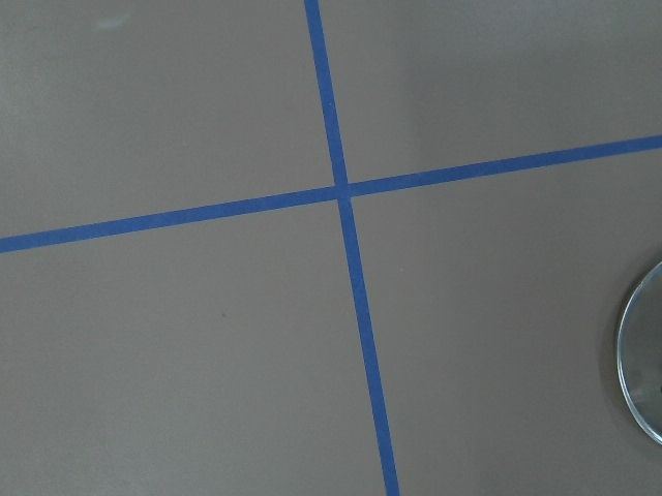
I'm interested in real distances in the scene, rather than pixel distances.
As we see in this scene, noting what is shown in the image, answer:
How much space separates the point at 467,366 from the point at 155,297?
0.235 m

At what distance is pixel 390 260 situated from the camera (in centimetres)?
35.7

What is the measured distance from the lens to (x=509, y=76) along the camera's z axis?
1.185 feet

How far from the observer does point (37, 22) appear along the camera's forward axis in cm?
33.4

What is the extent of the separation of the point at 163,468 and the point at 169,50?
0.986 feet

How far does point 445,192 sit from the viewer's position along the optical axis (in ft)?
1.177

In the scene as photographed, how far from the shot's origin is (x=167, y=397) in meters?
0.346

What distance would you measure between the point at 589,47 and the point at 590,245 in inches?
5.98

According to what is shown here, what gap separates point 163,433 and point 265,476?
80 mm

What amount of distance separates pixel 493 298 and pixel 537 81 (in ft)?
0.550

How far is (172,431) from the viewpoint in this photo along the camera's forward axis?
0.346m

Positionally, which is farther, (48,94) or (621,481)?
(621,481)

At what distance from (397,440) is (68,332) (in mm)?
251

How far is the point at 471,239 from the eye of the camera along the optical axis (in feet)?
1.185

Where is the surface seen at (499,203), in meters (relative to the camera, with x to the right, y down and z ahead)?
(0.127, -0.036, 0.362)

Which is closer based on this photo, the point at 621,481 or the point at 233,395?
the point at 233,395

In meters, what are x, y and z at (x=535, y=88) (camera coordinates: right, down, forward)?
(0.154, -0.123, 0.363)

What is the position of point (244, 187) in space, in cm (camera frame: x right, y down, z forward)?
(-6.2, -4.5, 34.7)

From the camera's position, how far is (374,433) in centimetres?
35.8

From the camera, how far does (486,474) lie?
36.6cm
